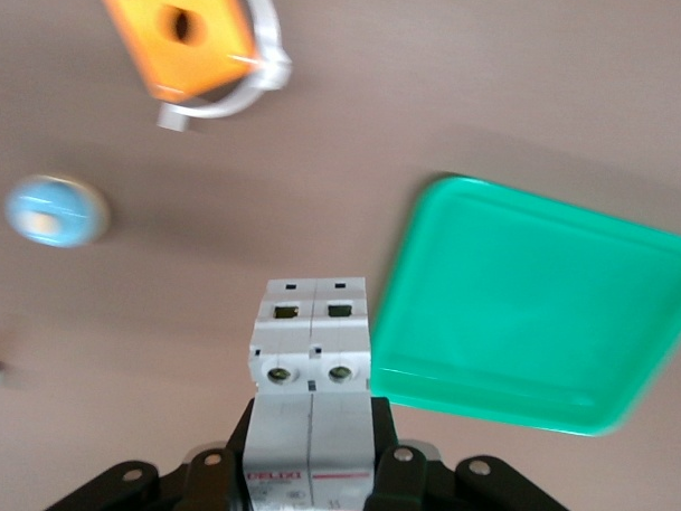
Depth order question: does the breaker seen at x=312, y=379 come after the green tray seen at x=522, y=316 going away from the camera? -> Nope
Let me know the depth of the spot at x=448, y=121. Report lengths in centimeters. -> Approximately 38.5 centimeters.
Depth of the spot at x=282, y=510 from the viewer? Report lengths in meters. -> The depth is 0.123 meters.
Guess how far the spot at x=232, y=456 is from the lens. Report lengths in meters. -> Roughly 0.117 meters.
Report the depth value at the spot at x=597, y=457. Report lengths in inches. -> About 22.7 inches from the camera.
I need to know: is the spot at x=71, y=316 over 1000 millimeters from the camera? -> Nope
